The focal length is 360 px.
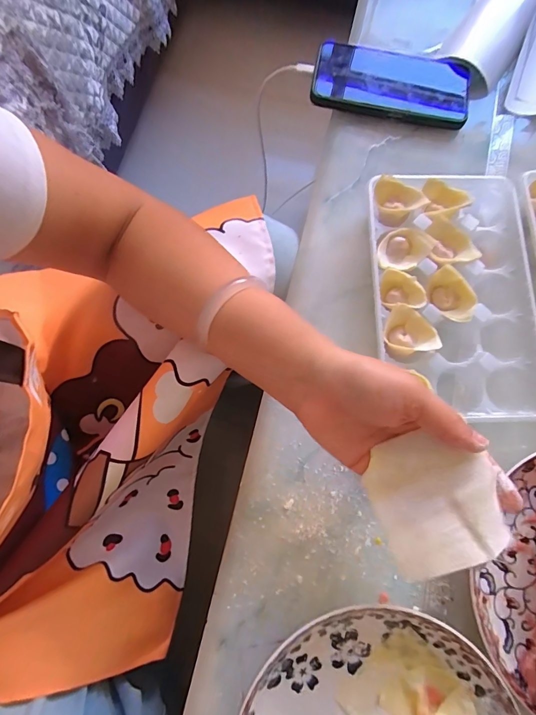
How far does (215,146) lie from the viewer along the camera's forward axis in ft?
3.88

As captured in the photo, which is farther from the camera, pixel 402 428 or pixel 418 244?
pixel 418 244

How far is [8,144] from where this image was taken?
20.2cm

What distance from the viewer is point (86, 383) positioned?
15.03 inches

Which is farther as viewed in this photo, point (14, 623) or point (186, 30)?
point (186, 30)

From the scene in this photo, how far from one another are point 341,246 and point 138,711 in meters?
0.51

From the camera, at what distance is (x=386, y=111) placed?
1.226 ft

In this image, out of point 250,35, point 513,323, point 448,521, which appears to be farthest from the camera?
point 250,35

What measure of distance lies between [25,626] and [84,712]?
3.90 inches

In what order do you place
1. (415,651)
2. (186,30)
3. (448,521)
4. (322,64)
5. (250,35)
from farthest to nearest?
(186,30) → (250,35) → (322,64) → (415,651) → (448,521)

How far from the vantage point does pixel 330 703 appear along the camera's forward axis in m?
0.26

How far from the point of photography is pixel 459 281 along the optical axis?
1.032ft

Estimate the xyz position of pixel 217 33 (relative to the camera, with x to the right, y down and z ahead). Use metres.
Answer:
(-0.156, -1.005, 1.114)

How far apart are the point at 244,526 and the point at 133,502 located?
0.659ft

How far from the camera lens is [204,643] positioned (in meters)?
0.28

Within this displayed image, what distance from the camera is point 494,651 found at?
0.25 m

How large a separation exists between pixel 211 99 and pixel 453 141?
104.1cm

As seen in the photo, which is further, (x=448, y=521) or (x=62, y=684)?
(x=62, y=684)

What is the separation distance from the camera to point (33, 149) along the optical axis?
0.710 ft

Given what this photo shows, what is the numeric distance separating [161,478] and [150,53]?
0.88 meters

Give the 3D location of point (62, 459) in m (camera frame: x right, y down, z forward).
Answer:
(-0.214, 0.106, 0.375)

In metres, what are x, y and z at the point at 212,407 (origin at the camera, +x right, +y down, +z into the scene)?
(-0.064, 0.058, 0.415)

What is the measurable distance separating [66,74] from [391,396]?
68.5 cm
